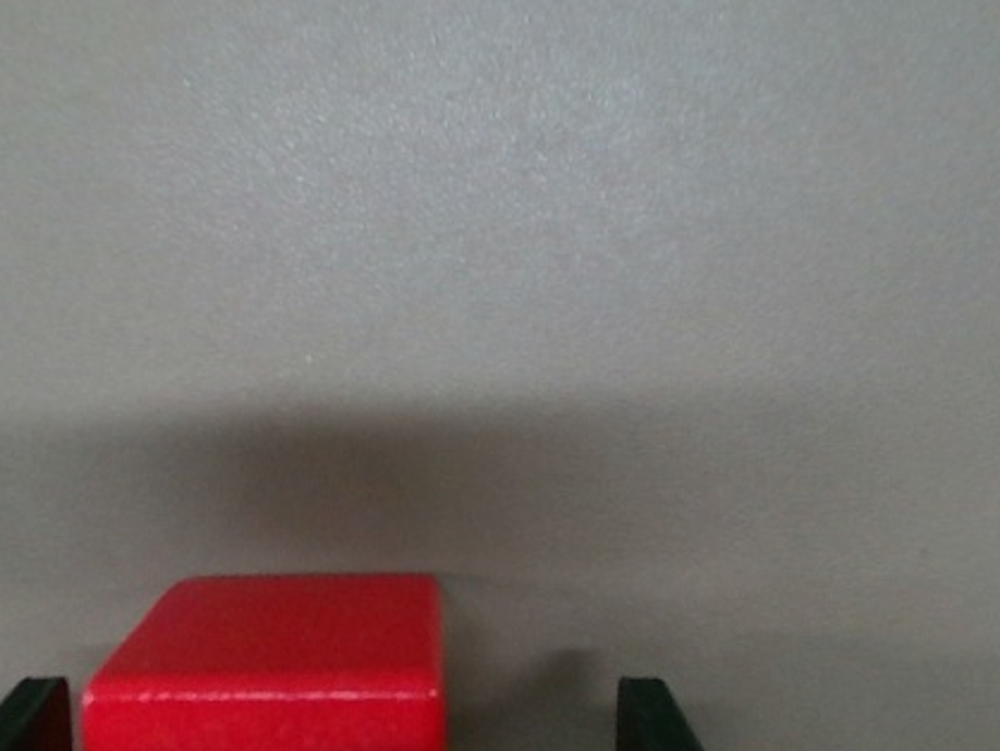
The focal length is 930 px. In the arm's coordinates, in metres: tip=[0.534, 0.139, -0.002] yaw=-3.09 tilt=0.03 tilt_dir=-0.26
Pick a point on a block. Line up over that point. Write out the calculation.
Block: at (266, 742)
Spot straight below the gripper: (346, 700)
Offset right in the image ≈ -0.005 m
Offset up in the image ≈ 0.016 m (as if seen from straight overhead; perspective puts the point's pixel below the landing spot)
Image right, in the arm's axes = (cos(yaw), sin(yaw)) = (cos(-3.09), sin(-3.09)) = (-0.999, -0.052)
Image up, in the arm's axes = (-sin(yaw), cos(yaw)) = (0.052, -0.999)
Move = offset right × image right + offset up × image up = -0.005 × (-0.999, -0.052) + 0.016 × (0.052, -0.999) = (0.006, -0.016) m
Goal = tip + move = (0.534, 0.139) + (0.006, -0.016) = (0.540, 0.123) m
Length of the move = √(0.006² + (-0.016)²) = 0.017 m
Lined up to begin with (within 0.02 m)? 0.017 < 0.02, so yes
